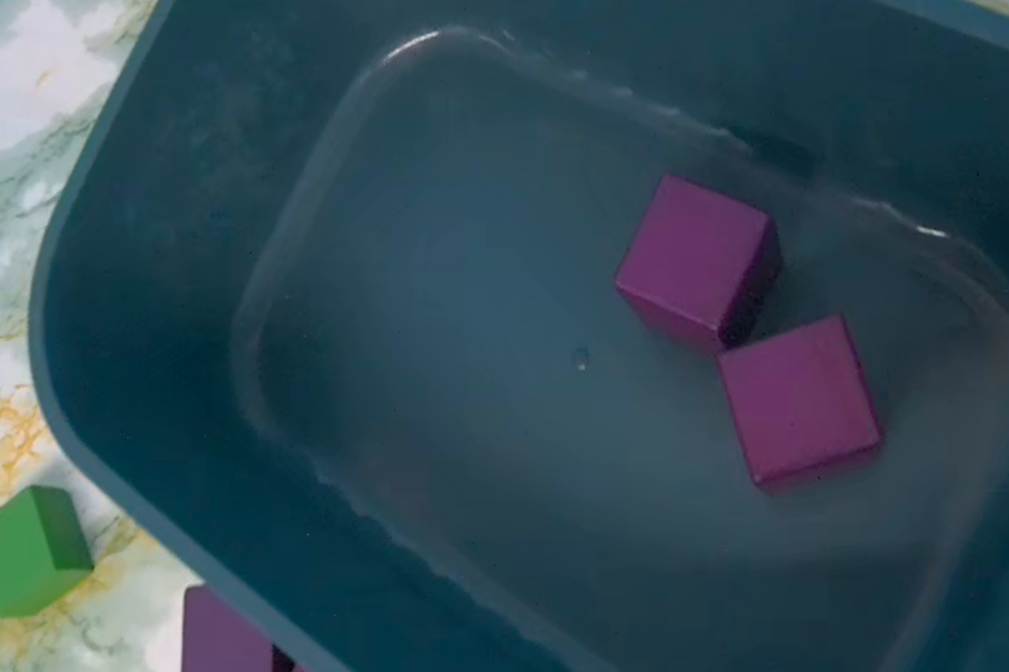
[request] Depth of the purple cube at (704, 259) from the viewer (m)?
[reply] Somewhere near 0.196m.
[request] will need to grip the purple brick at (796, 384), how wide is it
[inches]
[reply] Around 1.1in across.
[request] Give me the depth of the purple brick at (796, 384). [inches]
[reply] The purple brick at (796, 384) sits about 7.3in away.
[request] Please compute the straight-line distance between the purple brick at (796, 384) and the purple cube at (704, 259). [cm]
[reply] They're about 3.5cm apart.
